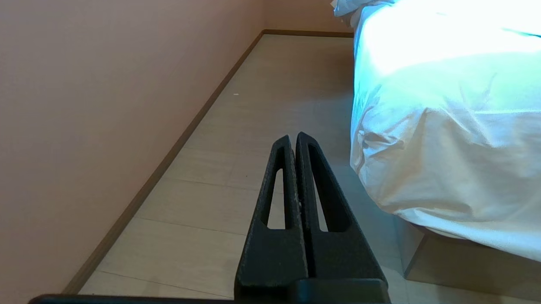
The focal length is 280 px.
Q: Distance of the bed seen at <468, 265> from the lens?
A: It's about 67.3 cm away.
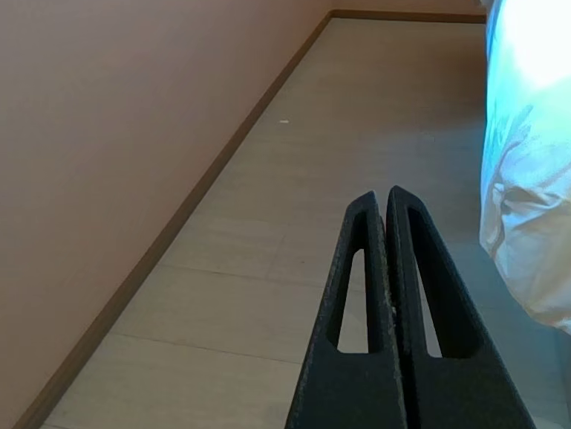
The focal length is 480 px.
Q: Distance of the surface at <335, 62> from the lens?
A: It's about 211.0 cm away.
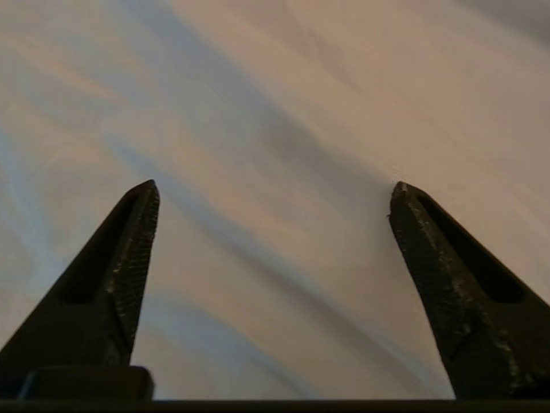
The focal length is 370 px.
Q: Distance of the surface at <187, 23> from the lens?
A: It's about 18.9 cm away.
